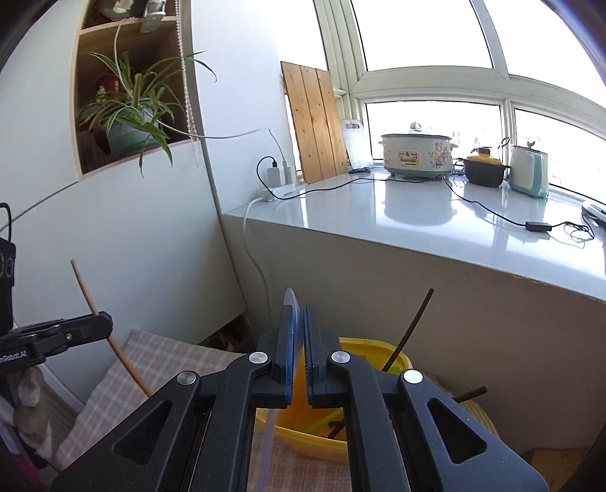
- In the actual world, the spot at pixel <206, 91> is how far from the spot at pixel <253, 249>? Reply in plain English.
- The estimated distance from the spot at pixel <253, 249> to the spot at pixel <206, 91> is 412 millimetres.
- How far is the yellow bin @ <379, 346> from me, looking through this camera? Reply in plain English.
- The distance from the camera to the yellow bin @ <379, 346> is 209 millimetres.
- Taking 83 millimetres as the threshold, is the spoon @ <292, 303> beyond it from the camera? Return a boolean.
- True
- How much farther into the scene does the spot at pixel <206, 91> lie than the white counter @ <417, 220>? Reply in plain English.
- The distance from the camera to the spot at pixel <206, 91> exceeds that to the white counter @ <417, 220> by 78 millimetres.
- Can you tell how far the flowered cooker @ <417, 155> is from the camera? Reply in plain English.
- The camera's distance to the flowered cooker @ <417, 155> comes out to 604 millimetres.
